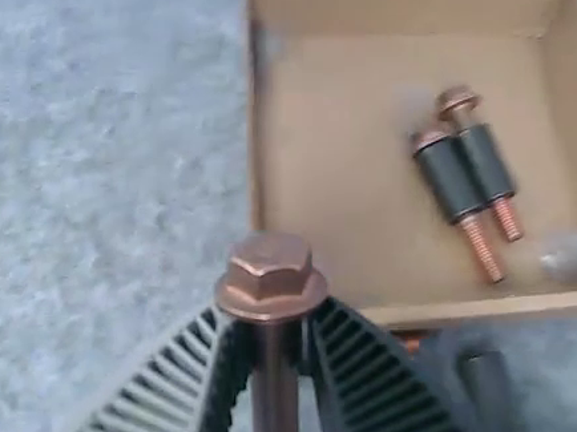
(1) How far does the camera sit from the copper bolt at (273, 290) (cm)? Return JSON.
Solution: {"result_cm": 10.7}
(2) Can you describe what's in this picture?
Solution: A gripper with ribbed fingers holds a copper-coloured bolt beside an open cardboard box that has two similar bolts with dark sleeves in it, all on a mottled grey surface.
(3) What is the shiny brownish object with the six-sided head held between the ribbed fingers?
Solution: A flanged hex bolt
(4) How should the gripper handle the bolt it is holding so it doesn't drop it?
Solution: Grip the shank firmly, below the head
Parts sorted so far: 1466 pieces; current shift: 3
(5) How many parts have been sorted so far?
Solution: So far, 1466 pieces have been sorted.
